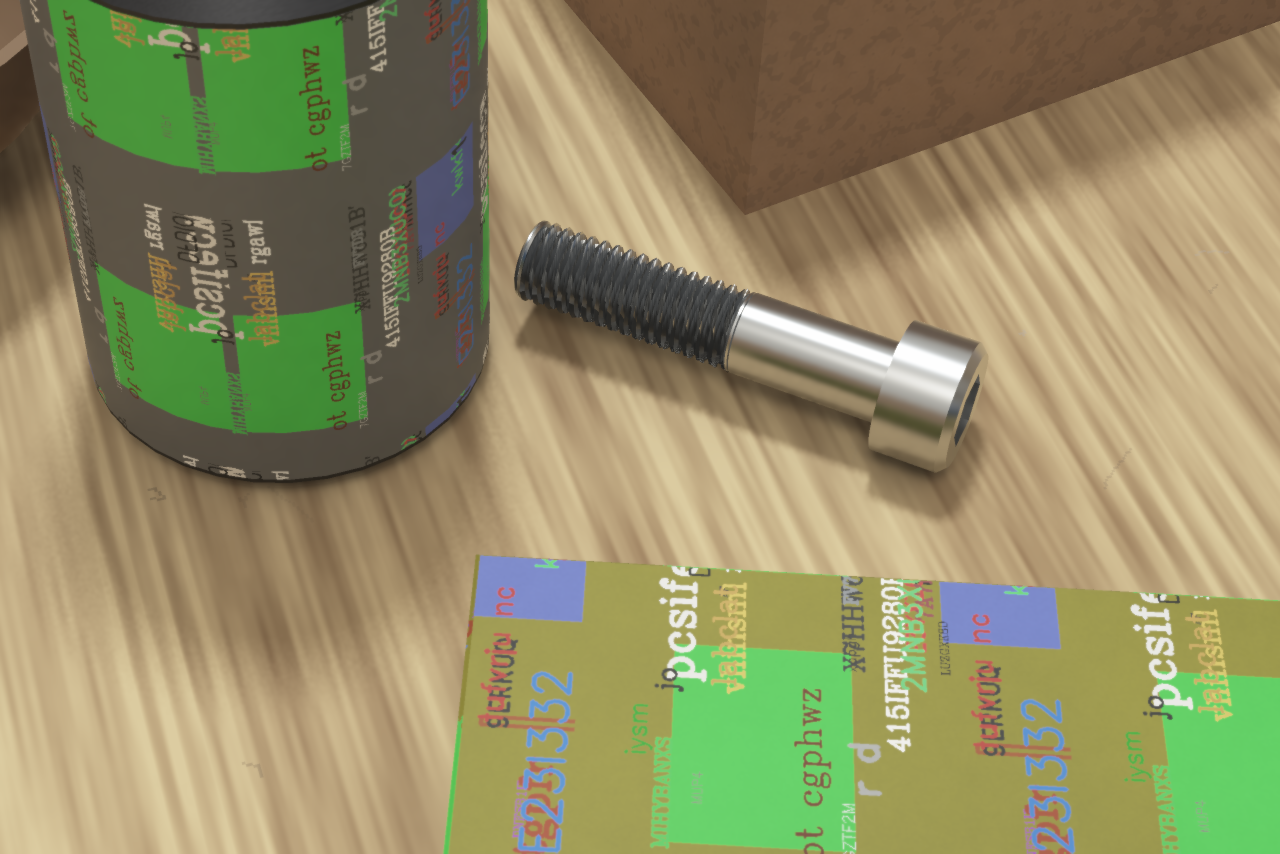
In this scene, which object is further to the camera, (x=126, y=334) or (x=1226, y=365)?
(x=1226, y=365)

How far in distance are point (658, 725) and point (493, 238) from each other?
13.9 cm

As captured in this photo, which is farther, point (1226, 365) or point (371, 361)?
point (1226, 365)

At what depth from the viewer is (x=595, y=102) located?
0.494m

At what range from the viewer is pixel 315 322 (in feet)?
1.273

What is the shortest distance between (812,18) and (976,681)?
0.461 ft

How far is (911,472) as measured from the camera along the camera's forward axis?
0.430 m

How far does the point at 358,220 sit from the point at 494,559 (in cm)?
5.8

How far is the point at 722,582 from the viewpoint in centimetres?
37.7

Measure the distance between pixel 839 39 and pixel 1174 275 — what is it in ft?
0.269

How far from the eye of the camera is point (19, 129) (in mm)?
445

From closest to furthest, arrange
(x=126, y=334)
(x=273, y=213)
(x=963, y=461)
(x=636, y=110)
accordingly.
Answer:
1. (x=273, y=213)
2. (x=126, y=334)
3. (x=963, y=461)
4. (x=636, y=110)

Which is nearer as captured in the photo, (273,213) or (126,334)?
(273,213)

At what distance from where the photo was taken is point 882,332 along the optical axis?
0.453 metres

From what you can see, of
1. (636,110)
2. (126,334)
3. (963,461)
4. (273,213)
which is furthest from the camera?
(636,110)

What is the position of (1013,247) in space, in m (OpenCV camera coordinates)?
(0.074, -0.036, 0.470)

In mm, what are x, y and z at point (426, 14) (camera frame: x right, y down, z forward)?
(-32, -62, 357)

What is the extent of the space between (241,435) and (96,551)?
0.033 metres

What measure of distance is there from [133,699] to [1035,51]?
0.740 ft

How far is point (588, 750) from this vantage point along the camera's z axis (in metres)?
0.354

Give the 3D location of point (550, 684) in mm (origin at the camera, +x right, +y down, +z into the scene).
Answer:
(-14, 39, 362)

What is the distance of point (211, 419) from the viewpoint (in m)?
0.405

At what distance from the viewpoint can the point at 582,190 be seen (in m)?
0.476
